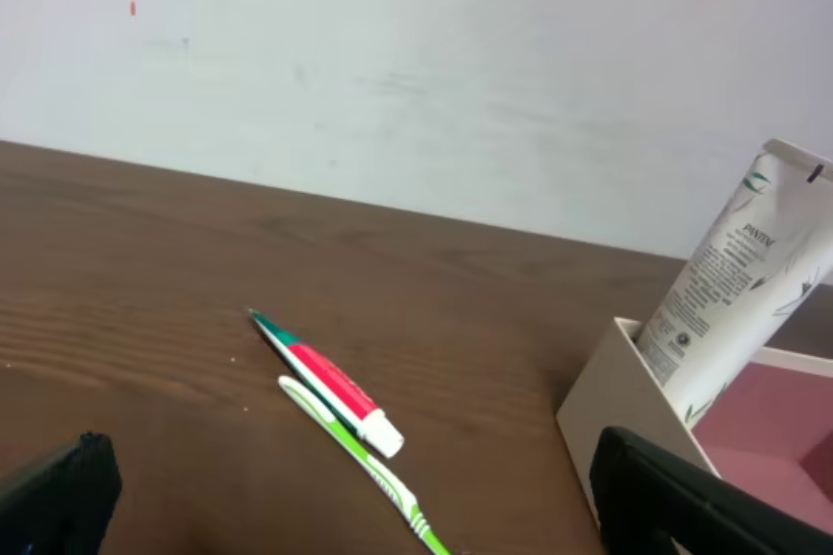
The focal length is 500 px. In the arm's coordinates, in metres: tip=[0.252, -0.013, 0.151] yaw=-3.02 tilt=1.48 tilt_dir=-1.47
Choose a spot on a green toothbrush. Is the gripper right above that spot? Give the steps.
Green toothbrush: at (403, 498)
Spot straight below the gripper: below the image
Offset right in the image ≈ 0.068 m
Offset up in the image ≈ 0.106 m
Image right, in the arm's axes = (cos(yaw), sin(yaw)) = (cos(-3.02), sin(-3.02)) = (-0.993, -0.121)
Image up, in the arm's axes = (-sin(yaw), cos(yaw)) = (0.121, -0.993)
Move = offset right × image right + offset up × image up = 0.068 × (-0.993, -0.121) + 0.106 × (0.121, -0.993) = (-0.055, -0.113) m
Goal = tip + move = (0.252, -0.013) + (-0.055, -0.113) = (0.197, -0.126) m
Distance to move = √((-0.055)² + (-0.113)²) = 0.126 m
Lined up (within 0.02 m)? 0.126 ≥ 0.02, so no
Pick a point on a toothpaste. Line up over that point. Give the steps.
Toothpaste: at (759, 264)
Spot straight below the gripper: below the image
Offset right in the image ≈ 0.213 m
Offset up in the image ≈ 0.151 m
Image right, in the arm's axes = (cos(yaw), sin(yaw)) = (cos(-3.02), sin(-3.02)) = (-0.993, -0.121)
Image up, in the arm's axes = (-sin(yaw), cos(yaw)) = (0.121, -0.993)
Move = offset right × image right + offset up × image up = 0.213 × (-0.993, -0.121) + 0.151 × (0.121, -0.993) = (-0.193, -0.176) m
Goal = tip + move = (0.252, -0.013) + (-0.193, -0.176) = (0.059, -0.189) m
Distance to move = √((-0.193)² + (-0.176)²) = 0.261 m
Lined up before the move (within 0.02 m)? 0.261 ≥ 0.02, so no
